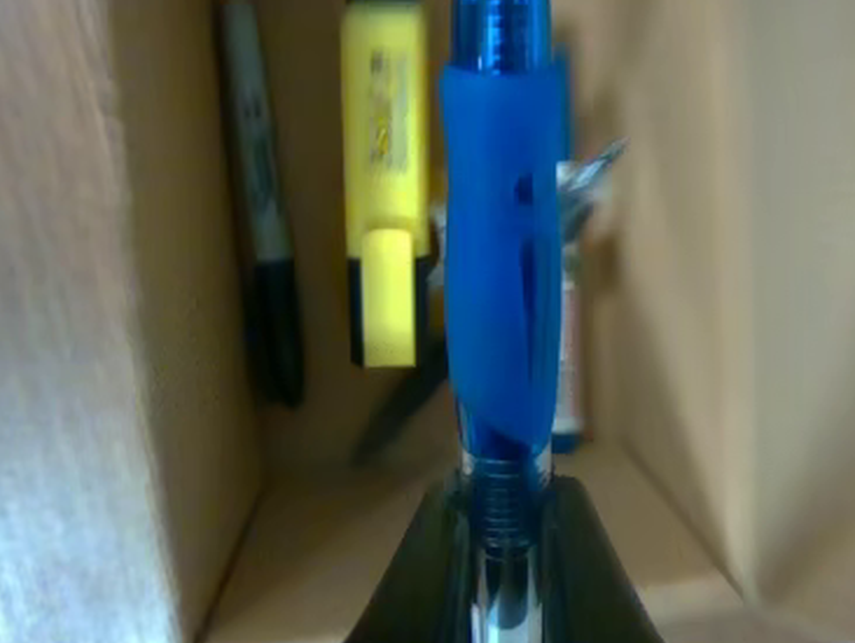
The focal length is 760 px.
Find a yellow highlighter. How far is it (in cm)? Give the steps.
Pixel: (386, 101)
Opposite edges: (343, 176), (425, 174)
Size in the image = sqrt((425 - 343)^2 + (176 - 174)^2) = 82 px
True size: about 2.5 cm
Depth = focal length * true size / size in the image = 760 * 2.5 / 82 = 23.2 cm
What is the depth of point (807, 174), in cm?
28.8
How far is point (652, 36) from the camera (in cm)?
27.4
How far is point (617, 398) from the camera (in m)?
0.29
